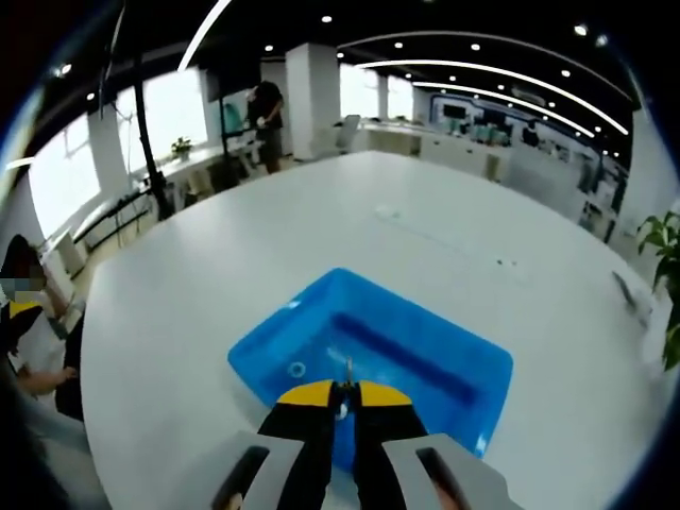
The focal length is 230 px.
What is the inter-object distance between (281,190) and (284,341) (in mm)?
451

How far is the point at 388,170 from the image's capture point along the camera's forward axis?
65.6 centimetres

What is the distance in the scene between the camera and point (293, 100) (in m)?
2.64

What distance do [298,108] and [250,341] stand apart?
364.2 centimetres

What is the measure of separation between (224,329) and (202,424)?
106 millimetres

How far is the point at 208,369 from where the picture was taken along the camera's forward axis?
0.17m

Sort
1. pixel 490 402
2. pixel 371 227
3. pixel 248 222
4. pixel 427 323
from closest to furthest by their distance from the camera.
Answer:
pixel 490 402
pixel 427 323
pixel 371 227
pixel 248 222

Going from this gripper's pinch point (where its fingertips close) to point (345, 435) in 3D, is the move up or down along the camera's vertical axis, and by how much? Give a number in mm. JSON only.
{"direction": "down", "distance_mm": 56}

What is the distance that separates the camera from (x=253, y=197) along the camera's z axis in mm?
507

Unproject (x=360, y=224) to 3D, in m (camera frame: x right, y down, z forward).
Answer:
(0.030, -0.078, 0.373)

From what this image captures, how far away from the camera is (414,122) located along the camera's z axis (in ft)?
11.62

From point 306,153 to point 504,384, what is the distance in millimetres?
3680

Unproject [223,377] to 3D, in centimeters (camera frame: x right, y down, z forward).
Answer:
(-11.0, 9.8, 17.0)

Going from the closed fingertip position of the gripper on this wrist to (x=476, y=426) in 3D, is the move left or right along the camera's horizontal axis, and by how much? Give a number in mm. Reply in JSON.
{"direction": "right", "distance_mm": 83}

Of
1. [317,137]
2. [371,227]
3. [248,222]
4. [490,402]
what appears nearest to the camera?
[490,402]

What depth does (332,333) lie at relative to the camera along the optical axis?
0.682 ft

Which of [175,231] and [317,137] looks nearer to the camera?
[175,231]

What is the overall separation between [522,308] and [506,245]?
154 millimetres

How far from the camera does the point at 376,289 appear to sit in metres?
0.18

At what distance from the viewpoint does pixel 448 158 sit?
1862 millimetres

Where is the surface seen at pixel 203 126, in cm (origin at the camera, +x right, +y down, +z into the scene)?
(-219.0, -226.8, 247.9)

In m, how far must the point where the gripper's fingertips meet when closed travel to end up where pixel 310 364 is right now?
0.07

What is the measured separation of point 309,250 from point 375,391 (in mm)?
253

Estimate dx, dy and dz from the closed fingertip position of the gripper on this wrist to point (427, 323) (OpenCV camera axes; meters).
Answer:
(0.061, -0.022, 0.036)

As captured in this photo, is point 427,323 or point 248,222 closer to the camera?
point 427,323

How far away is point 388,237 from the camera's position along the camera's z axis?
13.42 inches

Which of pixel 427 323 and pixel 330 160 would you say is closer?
pixel 427 323
